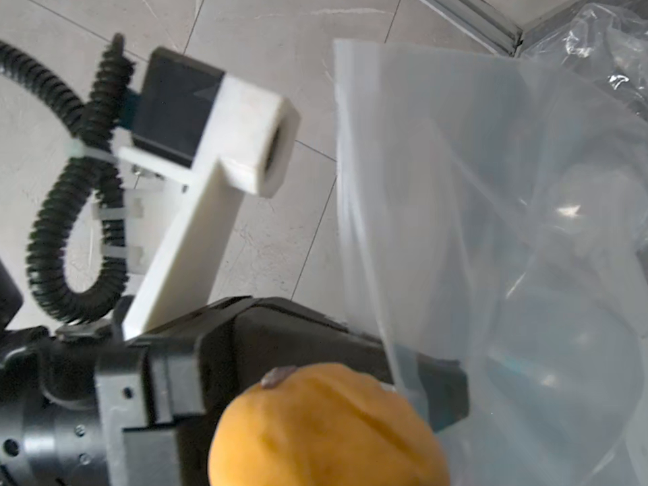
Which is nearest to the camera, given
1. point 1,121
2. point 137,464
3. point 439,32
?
point 137,464

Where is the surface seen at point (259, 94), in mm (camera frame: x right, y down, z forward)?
(-19, -41, 143)

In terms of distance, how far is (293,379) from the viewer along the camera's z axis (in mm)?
89

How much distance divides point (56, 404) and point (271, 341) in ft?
0.234

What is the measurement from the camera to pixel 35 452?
0.482 ft

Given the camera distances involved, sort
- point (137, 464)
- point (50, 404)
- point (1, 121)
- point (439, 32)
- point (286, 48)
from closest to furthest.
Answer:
point (137, 464)
point (50, 404)
point (1, 121)
point (286, 48)
point (439, 32)

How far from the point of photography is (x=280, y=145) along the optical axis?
0.497 ft

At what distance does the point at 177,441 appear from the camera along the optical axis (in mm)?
115

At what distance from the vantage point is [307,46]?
26.53 inches

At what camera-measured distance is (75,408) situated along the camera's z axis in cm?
14.6

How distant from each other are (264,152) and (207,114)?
0.066 feet

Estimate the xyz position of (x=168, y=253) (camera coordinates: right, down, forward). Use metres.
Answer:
(-0.047, 0.004, 0.141)

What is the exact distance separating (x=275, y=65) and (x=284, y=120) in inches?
21.76

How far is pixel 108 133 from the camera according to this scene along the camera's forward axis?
15.0 cm

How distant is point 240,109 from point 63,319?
3.29 inches

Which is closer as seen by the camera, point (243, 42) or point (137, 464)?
point (137, 464)

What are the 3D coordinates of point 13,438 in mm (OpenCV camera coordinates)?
(-101, 60, 148)

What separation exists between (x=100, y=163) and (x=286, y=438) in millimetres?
110

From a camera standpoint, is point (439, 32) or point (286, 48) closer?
point (286, 48)

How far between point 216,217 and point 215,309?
3.1 cm

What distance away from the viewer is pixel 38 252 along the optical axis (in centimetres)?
14.0

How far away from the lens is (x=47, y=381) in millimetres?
148
